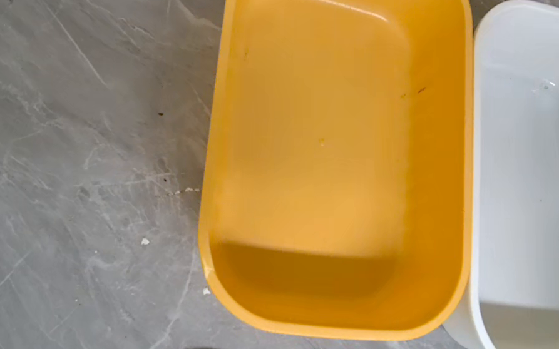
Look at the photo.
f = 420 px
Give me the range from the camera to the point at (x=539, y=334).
316 mm
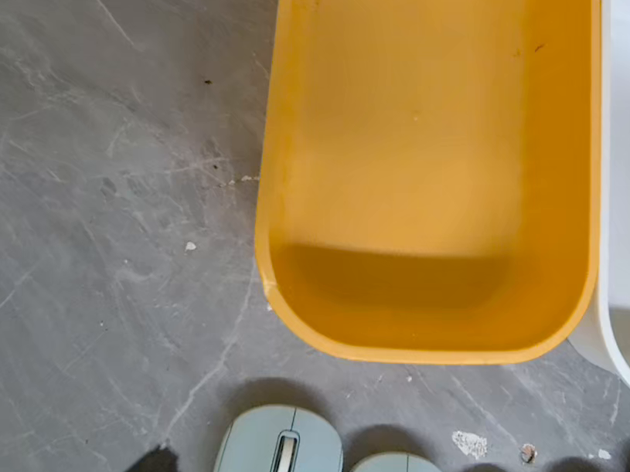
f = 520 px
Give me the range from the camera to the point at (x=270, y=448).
255 mm
